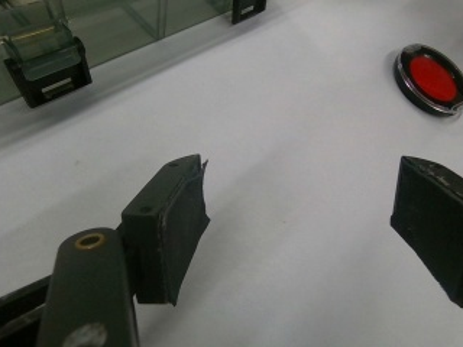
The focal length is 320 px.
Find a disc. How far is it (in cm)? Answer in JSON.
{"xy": [433, 80], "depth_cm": 22.6}
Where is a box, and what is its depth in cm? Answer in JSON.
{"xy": [70, 35], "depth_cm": 11.6}
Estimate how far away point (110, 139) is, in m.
0.138
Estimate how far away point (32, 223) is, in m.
0.115
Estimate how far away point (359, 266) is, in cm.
15.0
